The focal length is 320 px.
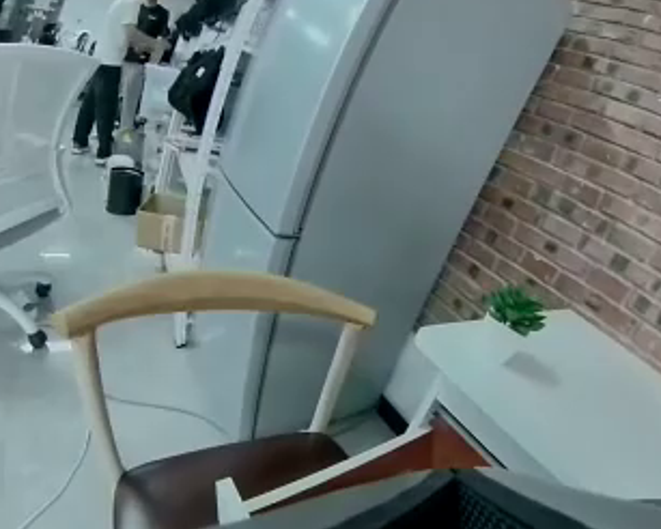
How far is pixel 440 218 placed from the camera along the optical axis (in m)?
0.842

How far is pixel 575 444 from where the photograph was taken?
0.215m

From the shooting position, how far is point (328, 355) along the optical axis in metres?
0.885

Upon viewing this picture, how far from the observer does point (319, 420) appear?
55.8cm

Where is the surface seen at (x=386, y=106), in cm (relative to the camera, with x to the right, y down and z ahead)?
(9.2, -30.5, 60.5)

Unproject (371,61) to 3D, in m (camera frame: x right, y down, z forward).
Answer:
(0.051, -0.358, 0.543)

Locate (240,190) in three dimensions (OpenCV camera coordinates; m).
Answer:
(-0.213, -0.173, 0.802)

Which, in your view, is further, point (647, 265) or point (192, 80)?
point (192, 80)

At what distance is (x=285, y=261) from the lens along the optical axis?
0.675 metres

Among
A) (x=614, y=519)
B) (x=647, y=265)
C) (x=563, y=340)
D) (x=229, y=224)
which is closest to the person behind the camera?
(x=614, y=519)

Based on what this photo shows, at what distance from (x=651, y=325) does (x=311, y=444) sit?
0.785 metres

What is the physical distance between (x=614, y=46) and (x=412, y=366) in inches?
46.60

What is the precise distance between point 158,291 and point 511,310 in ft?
1.272

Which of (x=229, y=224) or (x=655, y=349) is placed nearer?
(x=655, y=349)

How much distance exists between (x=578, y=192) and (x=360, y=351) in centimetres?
76.8

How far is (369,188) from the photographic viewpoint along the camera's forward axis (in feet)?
2.249

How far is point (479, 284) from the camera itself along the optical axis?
2.999ft

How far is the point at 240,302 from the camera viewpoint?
439mm

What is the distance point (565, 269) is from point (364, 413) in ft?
2.888

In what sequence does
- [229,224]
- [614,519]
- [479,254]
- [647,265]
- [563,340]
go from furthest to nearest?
[479,254] > [229,224] > [647,265] > [563,340] > [614,519]

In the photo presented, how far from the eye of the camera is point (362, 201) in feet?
2.283

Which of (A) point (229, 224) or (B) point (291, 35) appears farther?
(A) point (229, 224)

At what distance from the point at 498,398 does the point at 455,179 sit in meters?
0.657
